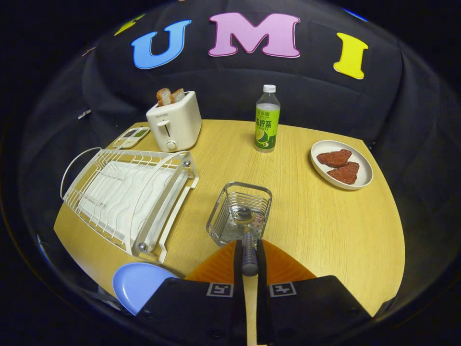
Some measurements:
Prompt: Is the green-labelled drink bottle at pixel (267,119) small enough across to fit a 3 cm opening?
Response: No.

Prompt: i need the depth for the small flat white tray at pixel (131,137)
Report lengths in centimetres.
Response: 49.1 cm.

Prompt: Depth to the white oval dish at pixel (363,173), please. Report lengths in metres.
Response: 0.371 m.

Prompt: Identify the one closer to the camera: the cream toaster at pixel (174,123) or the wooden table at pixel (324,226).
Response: The wooden table.

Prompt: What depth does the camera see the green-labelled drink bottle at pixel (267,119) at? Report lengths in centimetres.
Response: 35.7 cm.

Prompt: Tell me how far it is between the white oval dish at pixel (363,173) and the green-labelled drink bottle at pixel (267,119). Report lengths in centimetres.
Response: 31.8 cm.

